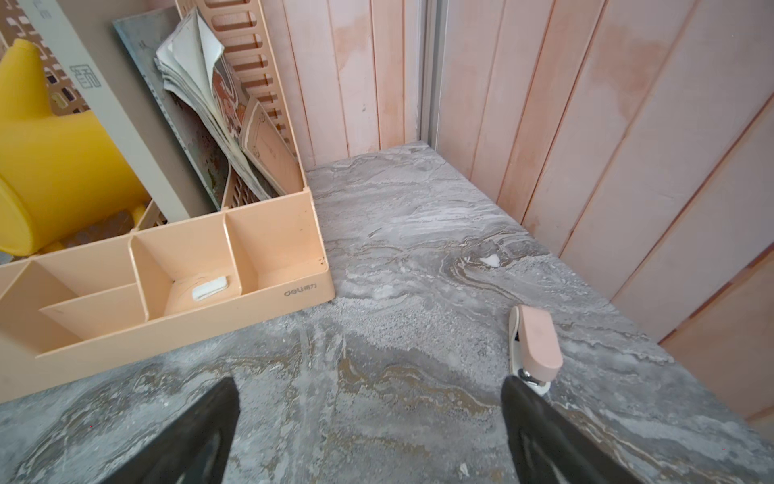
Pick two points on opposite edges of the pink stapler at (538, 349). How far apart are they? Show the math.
Physical span: about 4.2 cm
Edge pixels: (508, 349), (560, 349)
Apparent span = 560 - 508 = 52 px
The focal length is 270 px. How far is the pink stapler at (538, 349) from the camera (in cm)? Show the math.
Depth = focal length * physical span / apparent span = 270 * 4.2 / 52 = 21.8 cm
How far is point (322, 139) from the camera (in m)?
0.53
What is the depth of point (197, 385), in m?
0.25
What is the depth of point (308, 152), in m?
0.54
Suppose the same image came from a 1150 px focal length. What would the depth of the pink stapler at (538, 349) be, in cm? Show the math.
Depth = focal length * physical span / apparent span = 1150 * 4.2 / 52 = 92.9 cm
